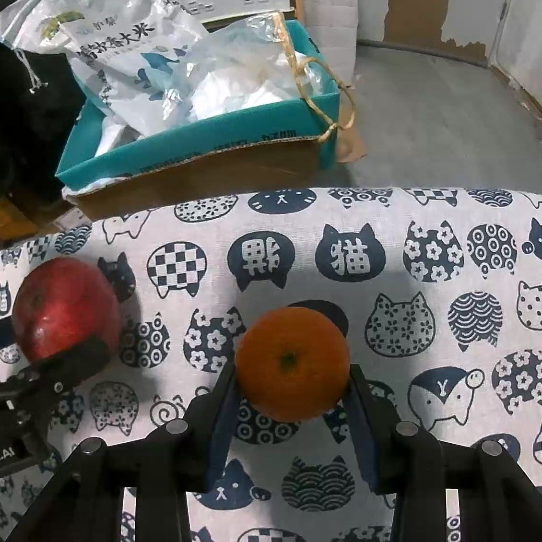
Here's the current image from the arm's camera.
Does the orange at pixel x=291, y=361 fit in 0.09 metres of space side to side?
Yep.
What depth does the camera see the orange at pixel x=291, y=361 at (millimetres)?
About 96 millimetres.
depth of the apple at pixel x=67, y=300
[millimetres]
About 117 millimetres.
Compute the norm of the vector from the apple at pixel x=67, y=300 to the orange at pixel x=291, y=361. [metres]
About 0.115 metres.
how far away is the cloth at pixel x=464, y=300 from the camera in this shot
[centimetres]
About 15.6 centimetres.
